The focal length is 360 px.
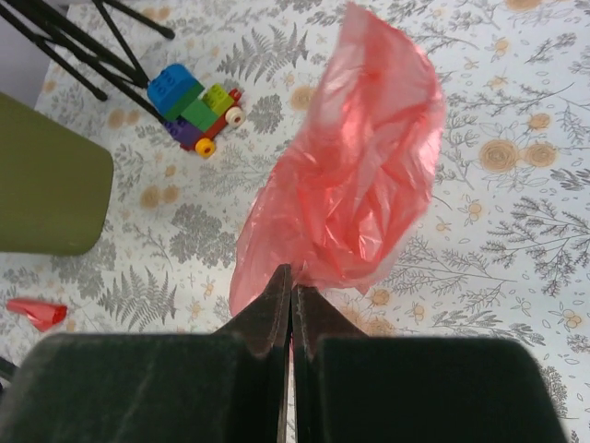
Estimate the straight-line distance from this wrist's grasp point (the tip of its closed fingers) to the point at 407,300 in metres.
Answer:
0.301

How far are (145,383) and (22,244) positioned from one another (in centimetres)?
60.1

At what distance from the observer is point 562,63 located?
0.401 meters

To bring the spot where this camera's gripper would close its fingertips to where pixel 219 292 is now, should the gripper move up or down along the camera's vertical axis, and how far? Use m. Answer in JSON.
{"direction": "down", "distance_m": 0.073}

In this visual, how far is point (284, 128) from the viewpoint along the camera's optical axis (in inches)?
20.26

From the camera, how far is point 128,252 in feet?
1.888

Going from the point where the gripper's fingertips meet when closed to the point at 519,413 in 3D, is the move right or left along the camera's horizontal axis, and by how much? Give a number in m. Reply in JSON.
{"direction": "right", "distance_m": 0.020}

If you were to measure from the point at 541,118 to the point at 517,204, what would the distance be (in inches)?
3.99

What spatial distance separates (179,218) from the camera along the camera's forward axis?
1.807 feet

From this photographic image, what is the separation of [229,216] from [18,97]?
23.11 inches

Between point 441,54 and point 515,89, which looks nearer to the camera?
point 515,89

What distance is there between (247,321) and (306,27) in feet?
1.801

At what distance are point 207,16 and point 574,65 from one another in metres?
0.537

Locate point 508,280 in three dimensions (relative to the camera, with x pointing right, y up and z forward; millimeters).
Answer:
(226, -58, 381)

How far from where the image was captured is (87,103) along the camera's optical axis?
683mm

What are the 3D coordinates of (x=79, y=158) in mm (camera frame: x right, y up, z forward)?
(-335, 105, 558)

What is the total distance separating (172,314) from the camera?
0.523 metres

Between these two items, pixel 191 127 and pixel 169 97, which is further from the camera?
pixel 191 127

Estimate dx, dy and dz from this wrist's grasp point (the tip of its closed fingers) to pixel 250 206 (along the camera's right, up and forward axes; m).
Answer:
(-0.062, 0.046, 0.360)

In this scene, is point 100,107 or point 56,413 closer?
point 56,413

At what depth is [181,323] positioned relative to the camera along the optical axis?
515mm

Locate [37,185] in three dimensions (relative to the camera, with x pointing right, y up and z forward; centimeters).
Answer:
(-35.5, 5.6, 49.2)

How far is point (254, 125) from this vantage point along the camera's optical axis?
53.3cm

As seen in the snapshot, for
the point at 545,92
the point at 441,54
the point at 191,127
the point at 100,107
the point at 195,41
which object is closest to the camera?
the point at 545,92

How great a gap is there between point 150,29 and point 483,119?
1.937ft

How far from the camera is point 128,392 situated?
0.031 m

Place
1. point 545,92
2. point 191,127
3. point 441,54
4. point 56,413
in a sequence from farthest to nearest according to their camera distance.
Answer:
point 191,127
point 441,54
point 545,92
point 56,413
